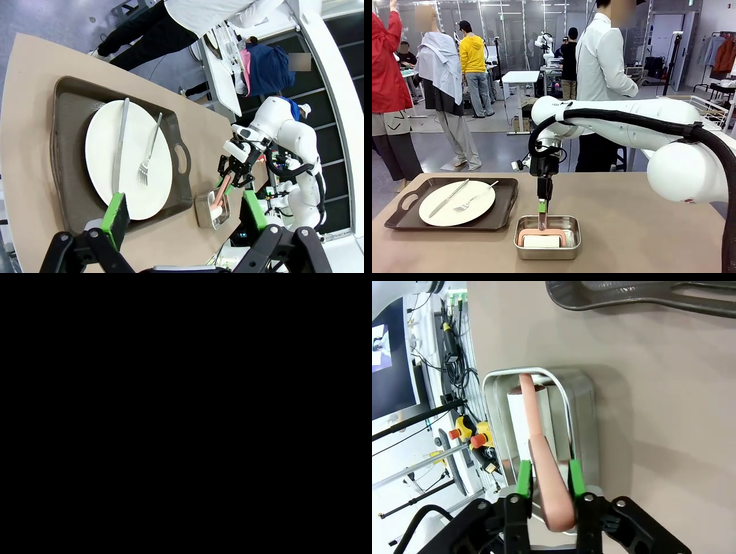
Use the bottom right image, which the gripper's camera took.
> What distance separates the point at (449, 473) from the camera?
130 centimeters
> What distance separates the point at (483, 358) from the camera?
31 centimeters
> What distance separates the point at (588, 434) from the camera?
19 centimeters
> What distance separates the point at (647, 453) from the camera?
18 centimeters
> What distance separates the point at (448, 465) from the camera?
122 centimeters
> What distance separates the point at (669, 540) from the camera?
7 centimeters
